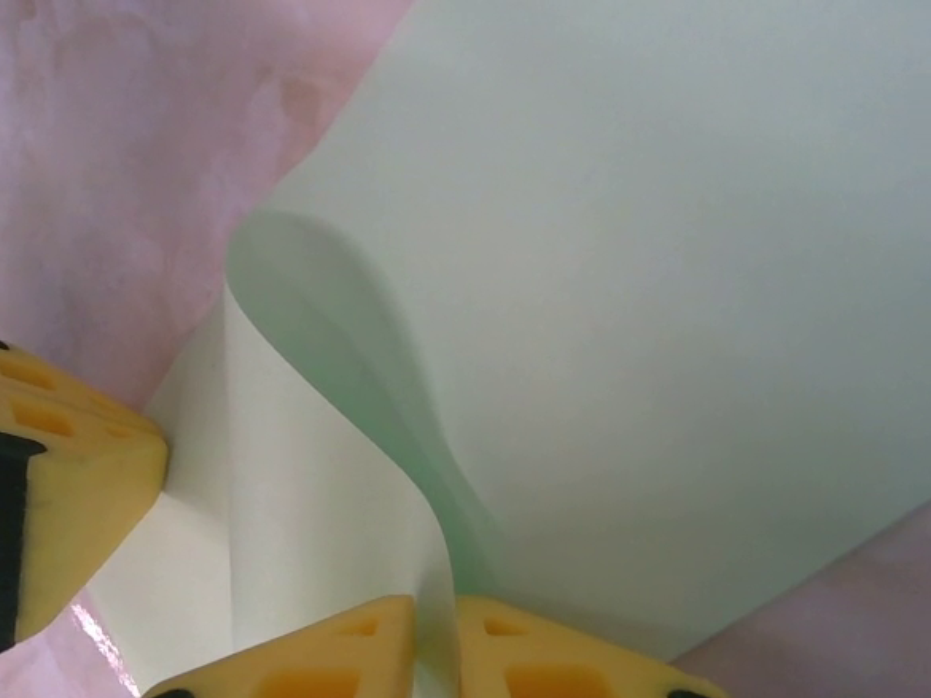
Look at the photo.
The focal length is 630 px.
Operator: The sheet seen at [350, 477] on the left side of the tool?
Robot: Yes.
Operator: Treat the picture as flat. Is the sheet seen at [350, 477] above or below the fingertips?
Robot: Above.
